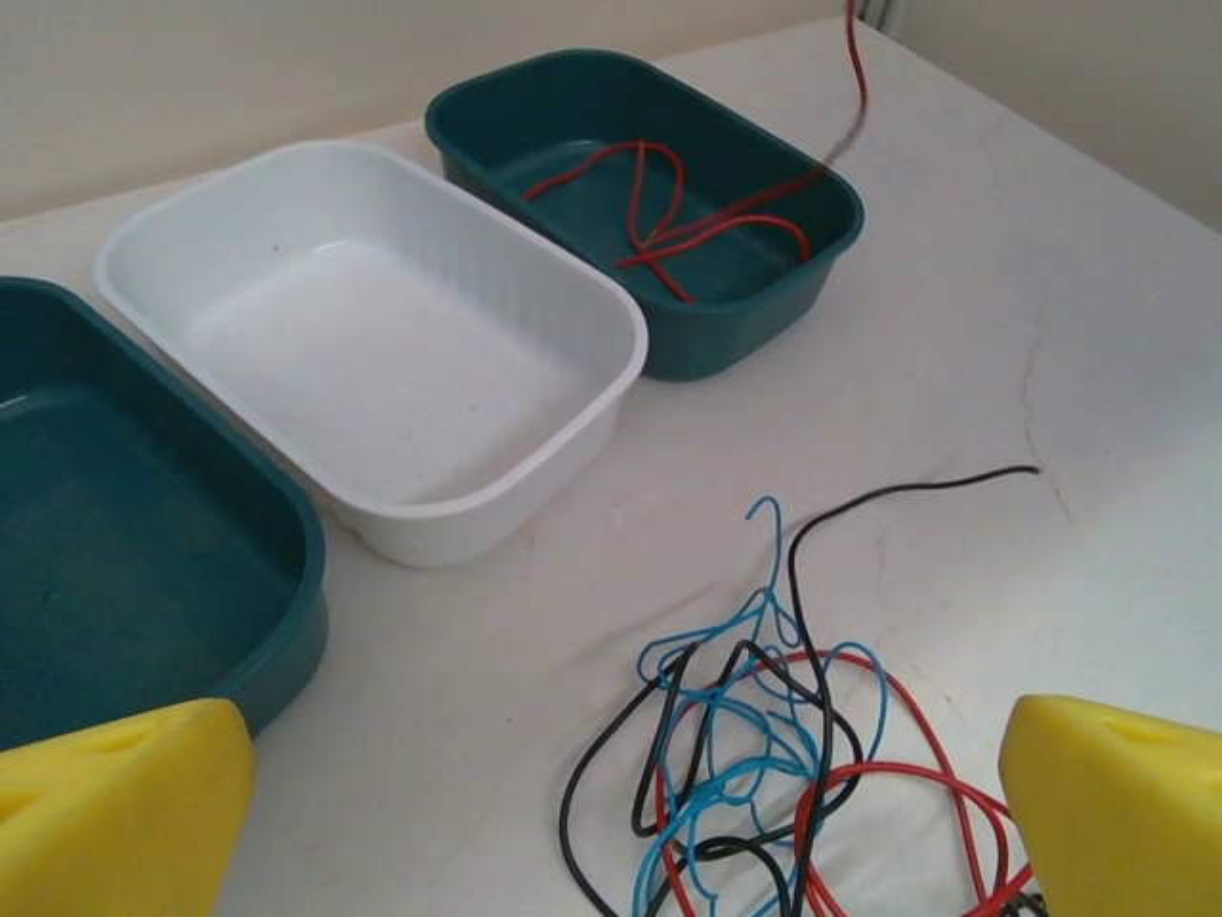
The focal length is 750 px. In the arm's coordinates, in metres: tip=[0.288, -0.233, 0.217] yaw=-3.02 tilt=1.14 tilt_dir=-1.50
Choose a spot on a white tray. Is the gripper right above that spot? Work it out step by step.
White tray: pixel (430, 358)
Spot straight below the gripper: below the image
Gap right in the image ≈ -0.082 m
Gap up in the image ≈ 0.263 m
Image right, in the arm's axes = (cos(yaw), sin(yaw)) = (cos(-3.02), sin(-3.02)) = (-0.993, -0.121)
Image up, in the arm's axes = (-sin(yaw), cos(yaw)) = (0.121, -0.993)
Move = gap right × image right + gap up × image up = -0.082 × (-0.993, -0.121) + 0.263 × (0.121, -0.993) = (0.113, -0.251) m
Goal = tip + move = (0.288, -0.233) + (0.113, -0.251) = (0.401, -0.484) m
Distance to move = √(0.113² + (-0.251)²) = 0.275 m
Lined up (within 0.02 m)? 0.275 ≥ 0.02, so no
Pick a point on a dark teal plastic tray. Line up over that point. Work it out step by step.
Dark teal plastic tray: pixel (163, 553)
Spot straight below the gripper: below the image
Gap right in the image ≈ -0.177 m
Gap up in the image ≈ 0.140 m
Image right, in the arm's axes = (cos(yaw), sin(yaw)) = (cos(-3.02), sin(-3.02)) = (-0.993, -0.121)
Image up, in the arm's axes = (-sin(yaw), cos(yaw)) = (0.121, -0.993)
Move = gap right × image right + gap up × image up = -0.177 × (-0.993, -0.121) + 0.140 × (0.121, -0.993) = (0.193, -0.118) m
Goal = tip + move = (0.288, -0.233) + (0.193, -0.118) = (0.481, -0.351) m
Distance to move = √(0.193² + (-0.118)²) = 0.226 m
Lined up before the move (within 0.02 m)? 0.226 ≥ 0.02, so no
